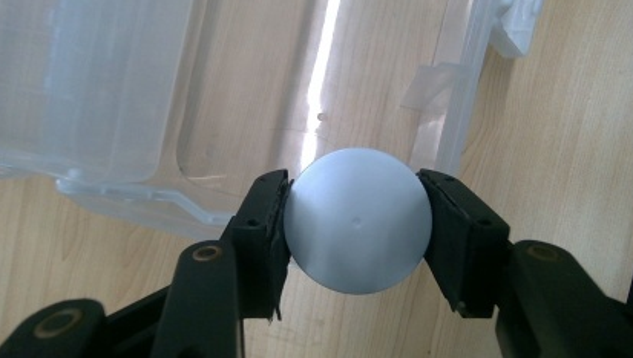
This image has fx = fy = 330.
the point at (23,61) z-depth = 27.7 centimeters
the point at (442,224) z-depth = 8.5 centimeters
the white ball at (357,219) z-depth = 8.5 centimeters
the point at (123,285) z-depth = 27.0 centimeters
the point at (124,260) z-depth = 26.9 centimeters
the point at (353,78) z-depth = 24.0 centimeters
